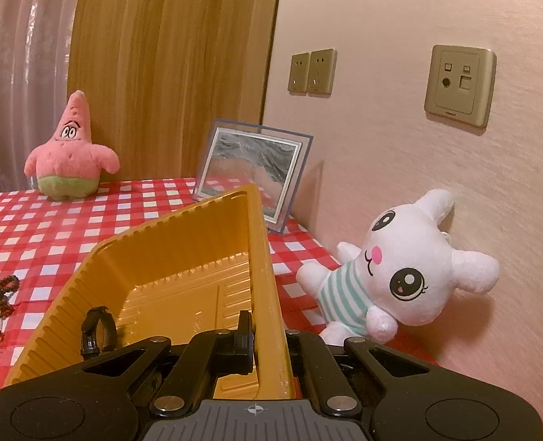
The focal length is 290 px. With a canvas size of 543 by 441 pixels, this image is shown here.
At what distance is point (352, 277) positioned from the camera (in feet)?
0.858

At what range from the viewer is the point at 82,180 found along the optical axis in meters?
0.517

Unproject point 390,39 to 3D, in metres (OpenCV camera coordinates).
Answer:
(0.160, -0.245, 0.316)

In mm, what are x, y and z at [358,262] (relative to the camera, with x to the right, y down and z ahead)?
(81, 38, 265)

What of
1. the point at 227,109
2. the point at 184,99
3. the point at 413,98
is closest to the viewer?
the point at 413,98

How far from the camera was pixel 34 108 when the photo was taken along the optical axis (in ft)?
3.495

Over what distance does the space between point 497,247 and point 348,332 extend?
0.165 metres

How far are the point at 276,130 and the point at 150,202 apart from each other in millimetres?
287

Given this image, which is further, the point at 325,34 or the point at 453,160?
the point at 325,34

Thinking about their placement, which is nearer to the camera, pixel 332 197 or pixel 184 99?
pixel 332 197

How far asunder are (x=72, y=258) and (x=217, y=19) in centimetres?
61.6

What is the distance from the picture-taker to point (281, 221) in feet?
1.577

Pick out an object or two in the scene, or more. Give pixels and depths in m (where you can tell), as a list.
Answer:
- white plush [402,267]: 0.215 m
- pink starfish plush [73,153]: 0.492 m
- black watch-like band [98,330]
- yellow tray [177,267]: 0.283 m

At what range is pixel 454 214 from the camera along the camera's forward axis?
0.851ft

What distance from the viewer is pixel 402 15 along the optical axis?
11.29 inches

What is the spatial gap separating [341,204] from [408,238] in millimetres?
234

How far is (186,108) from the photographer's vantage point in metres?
0.659

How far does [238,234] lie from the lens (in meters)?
0.273
